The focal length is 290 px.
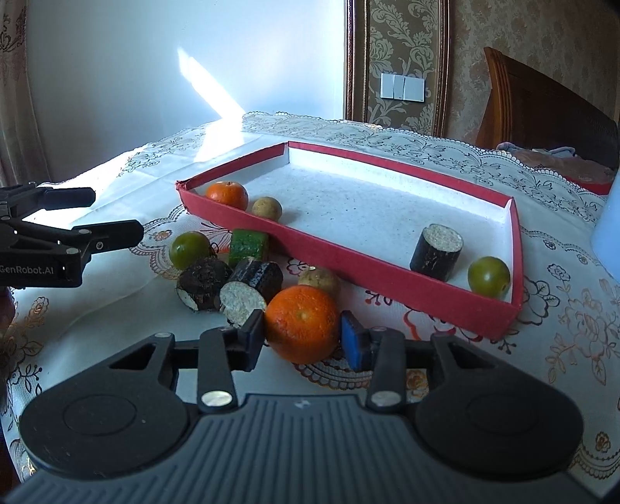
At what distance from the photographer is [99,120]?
31.49 inches

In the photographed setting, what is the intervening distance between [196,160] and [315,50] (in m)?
0.652

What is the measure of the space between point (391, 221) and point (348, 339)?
18.7cm

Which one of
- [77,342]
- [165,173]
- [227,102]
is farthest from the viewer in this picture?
[227,102]

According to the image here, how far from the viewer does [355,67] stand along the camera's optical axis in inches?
31.37

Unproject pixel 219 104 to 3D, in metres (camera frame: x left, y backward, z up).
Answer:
(0.282, -0.886, 0.485)

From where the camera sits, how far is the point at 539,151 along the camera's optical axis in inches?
36.24

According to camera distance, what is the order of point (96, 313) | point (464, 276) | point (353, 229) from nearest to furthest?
point (96, 313)
point (464, 276)
point (353, 229)

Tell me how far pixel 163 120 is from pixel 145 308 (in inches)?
36.29

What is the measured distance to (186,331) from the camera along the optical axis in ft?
0.566

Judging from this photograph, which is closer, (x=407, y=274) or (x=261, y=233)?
(x=407, y=274)

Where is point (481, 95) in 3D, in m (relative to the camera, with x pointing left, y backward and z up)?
(-0.776, -0.941, 0.644)

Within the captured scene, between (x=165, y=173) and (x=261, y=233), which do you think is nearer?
(x=261, y=233)

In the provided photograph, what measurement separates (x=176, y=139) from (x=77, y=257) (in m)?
0.586

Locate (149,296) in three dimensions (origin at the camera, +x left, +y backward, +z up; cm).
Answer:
(11.7, -19.9, -4.0)

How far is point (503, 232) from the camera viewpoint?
25.5cm

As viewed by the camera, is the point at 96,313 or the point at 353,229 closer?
the point at 96,313

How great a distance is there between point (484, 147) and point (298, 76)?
816mm

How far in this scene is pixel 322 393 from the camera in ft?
0.460

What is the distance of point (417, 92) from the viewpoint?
86.8cm

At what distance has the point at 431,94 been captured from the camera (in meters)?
0.882

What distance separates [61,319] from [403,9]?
1147 mm

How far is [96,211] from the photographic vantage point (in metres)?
0.316
